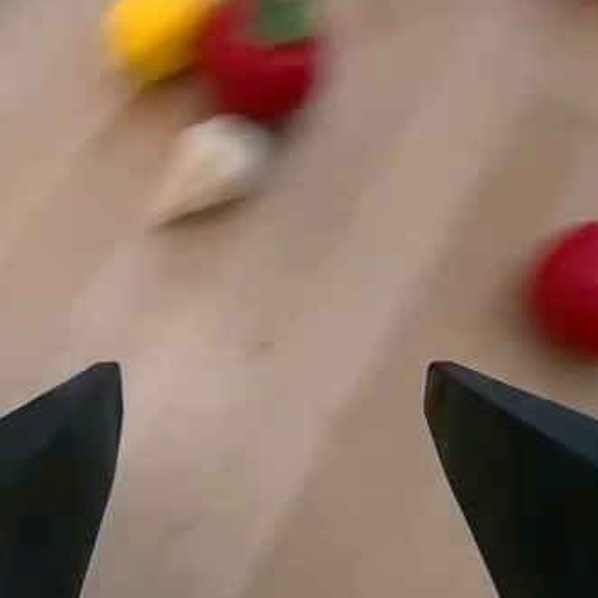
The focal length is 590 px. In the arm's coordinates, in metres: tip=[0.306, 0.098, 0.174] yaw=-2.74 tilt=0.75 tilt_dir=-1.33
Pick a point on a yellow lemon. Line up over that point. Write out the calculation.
Yellow lemon: pixel (166, 0)
Going straight down, the gripper lands at: (189, 482)
Error right in the image ≈ -0.021 m
Error up in the image ≈ 0.229 m
Image right, in the arm's axes = (cos(yaw), sin(yaw)) = (cos(-2.74), sin(-2.74)) = (-0.920, -0.391)
Image up, in the arm's axes = (-sin(yaw), cos(yaw)) = (0.391, -0.920)
Move = error right · image right + error up · image up = -0.021 · (-0.920, -0.391) + 0.229 · (0.391, -0.920) = (0.109, -0.202) m
Target = tip + move = (0.306, 0.098) + (0.109, -0.202) = (0.415, -0.104) m
Distance to move = √(0.109² + (-0.202)²) = 0.230 m
Lined up before the move (within 0.02 m)? 0.230 ≥ 0.02, so no
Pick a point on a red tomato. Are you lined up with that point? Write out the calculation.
Red tomato: pixel (259, 55)
Going straight down, the gripper lands at: (189, 482)
Error right in the image ≈ 0.024 m
Error up in the image ≈ 0.189 m
Image right, in the arm's axes = (cos(yaw), sin(yaw)) = (cos(-2.74), sin(-2.74)) = (-0.920, -0.391)
Image up, in the arm's axes = (-sin(yaw), cos(yaw)) = (0.391, -0.920)
Move = error right · image right + error up · image up = 0.024 · (-0.920, -0.391) + 0.189 · (0.391, -0.920) = (0.052, -0.183) m
Target = tip + move = (0.306, 0.098) + (0.052, -0.183) = (0.358, -0.085) m
Distance to move = √(0.052² + (-0.183)²) = 0.190 m
Lined up (within 0.02 m)? 0.190 ≥ 0.02, so no
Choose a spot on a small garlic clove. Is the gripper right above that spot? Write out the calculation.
Small garlic clove: pixel (222, 148)
Going straight down, the gripper lands at: (189, 482)
Error right in the image ≈ 0.010 m
Error up in the image ≈ 0.151 m
Image right, in the arm's axes = (cos(yaw), sin(yaw)) = (cos(-2.74), sin(-2.74)) = (-0.920, -0.391)
Image up, in the arm's axes = (-sin(yaw), cos(yaw)) = (0.391, -0.920)
Move = error right · image right + error up · image up = 0.010 · (-0.920, -0.391) + 0.151 · (0.391, -0.920) = (0.050, -0.143) m
Target = tip + move = (0.306, 0.098) + (0.050, -0.143) = (0.356, -0.045) m
Distance to move = √(0.050² + (-0.143)²) = 0.151 m
Lined up (within 0.02 m)? 0.151 ≥ 0.02, so no
